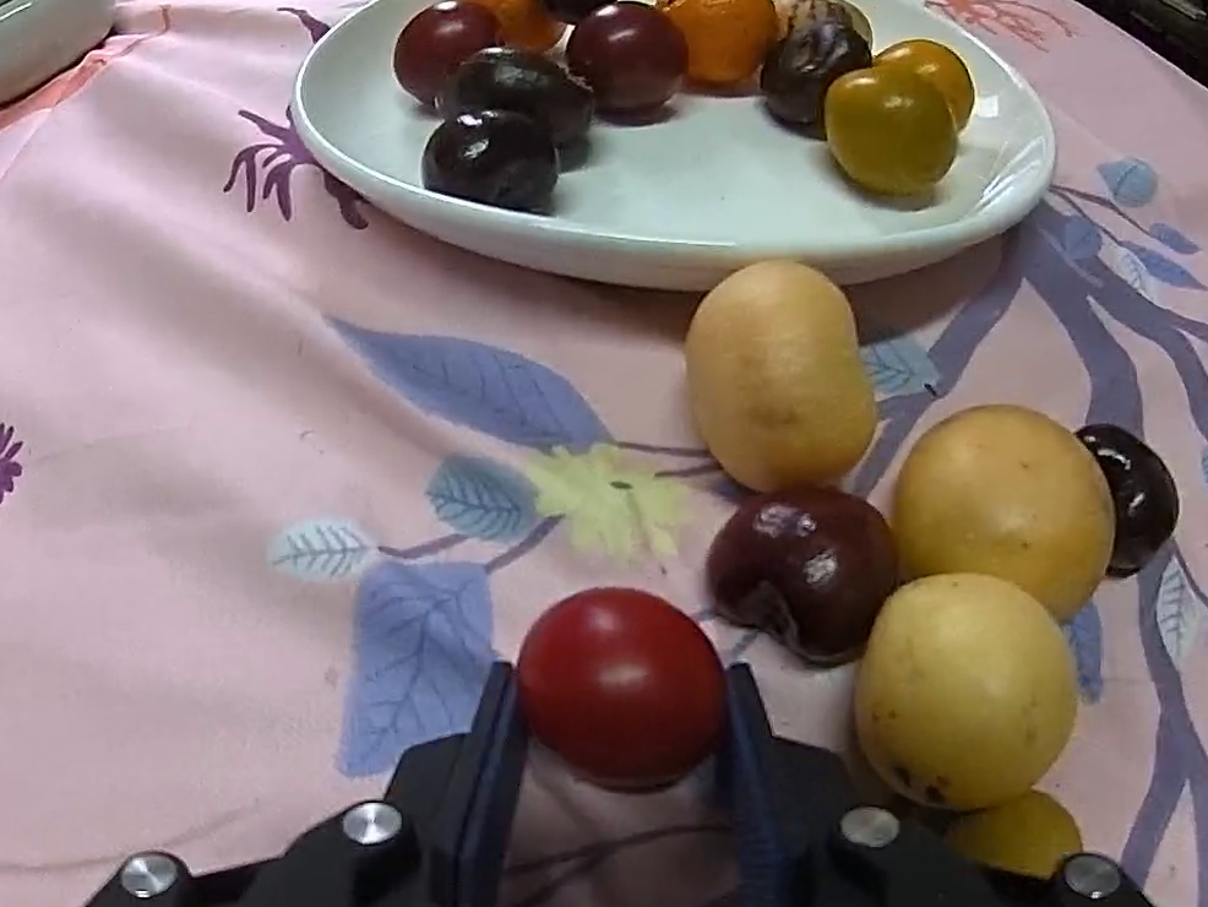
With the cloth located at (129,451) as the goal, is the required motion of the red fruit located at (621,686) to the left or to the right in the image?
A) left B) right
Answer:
A) left
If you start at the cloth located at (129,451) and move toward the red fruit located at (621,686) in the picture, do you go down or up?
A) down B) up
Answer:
A) down
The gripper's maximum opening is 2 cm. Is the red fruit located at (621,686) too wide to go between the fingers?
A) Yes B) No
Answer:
A) Yes
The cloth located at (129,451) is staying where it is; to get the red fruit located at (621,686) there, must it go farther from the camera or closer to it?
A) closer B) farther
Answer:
B) farther
